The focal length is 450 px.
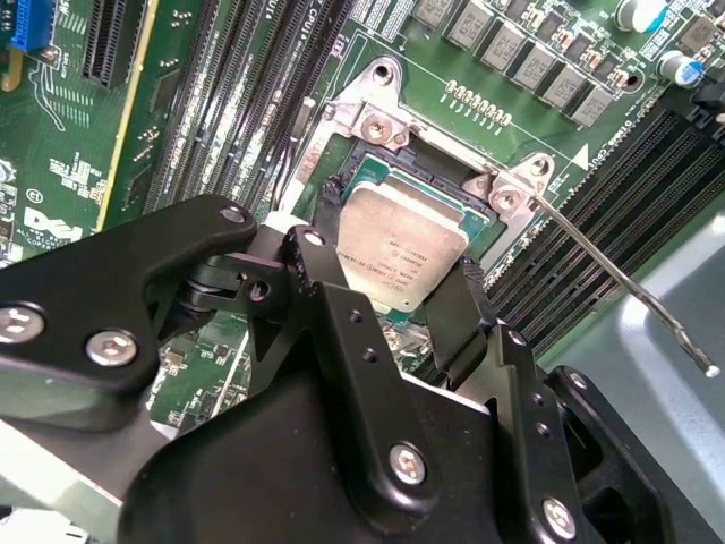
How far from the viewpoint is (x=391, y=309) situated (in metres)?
0.164

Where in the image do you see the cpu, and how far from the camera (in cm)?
(399, 251), 14.6 cm

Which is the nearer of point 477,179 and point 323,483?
point 323,483

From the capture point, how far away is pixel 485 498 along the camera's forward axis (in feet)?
0.240

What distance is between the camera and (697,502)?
0.121m

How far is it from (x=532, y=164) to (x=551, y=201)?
15 mm

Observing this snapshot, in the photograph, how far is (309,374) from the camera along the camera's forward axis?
8.0cm

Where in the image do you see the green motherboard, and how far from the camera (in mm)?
(228,146), 134 mm

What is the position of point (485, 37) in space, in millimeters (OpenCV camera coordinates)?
(31, -59, 113)

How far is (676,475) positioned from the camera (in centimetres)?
12.8

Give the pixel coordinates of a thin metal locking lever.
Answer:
(645, 296)

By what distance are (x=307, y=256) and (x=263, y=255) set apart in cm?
1.3

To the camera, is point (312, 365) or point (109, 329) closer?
point (109, 329)

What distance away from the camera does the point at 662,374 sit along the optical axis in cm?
14.7

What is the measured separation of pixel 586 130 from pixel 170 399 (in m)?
0.200

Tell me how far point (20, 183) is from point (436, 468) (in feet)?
0.510

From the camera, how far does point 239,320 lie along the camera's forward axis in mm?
177

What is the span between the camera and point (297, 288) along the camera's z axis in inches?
3.96

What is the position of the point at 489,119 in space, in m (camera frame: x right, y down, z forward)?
(0.038, -0.044, 0.130)

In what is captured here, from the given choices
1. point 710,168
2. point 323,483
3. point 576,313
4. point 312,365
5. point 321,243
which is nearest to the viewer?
point 323,483
